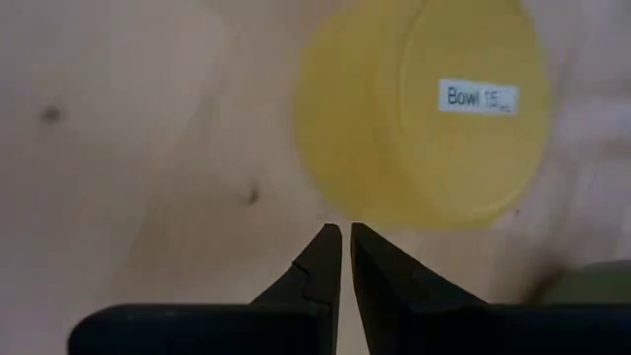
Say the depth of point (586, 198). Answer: 24.0 centimeters or so.
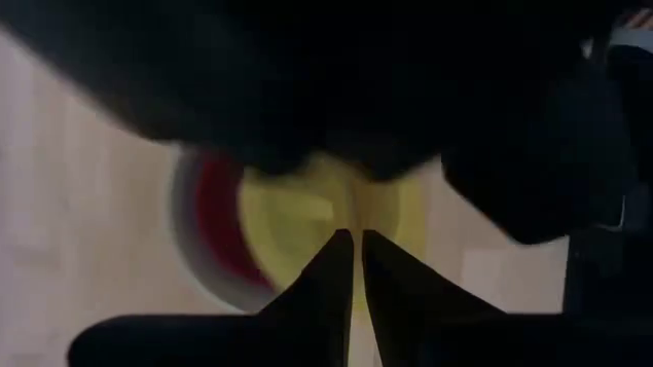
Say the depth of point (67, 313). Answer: 30.5 centimeters or so.
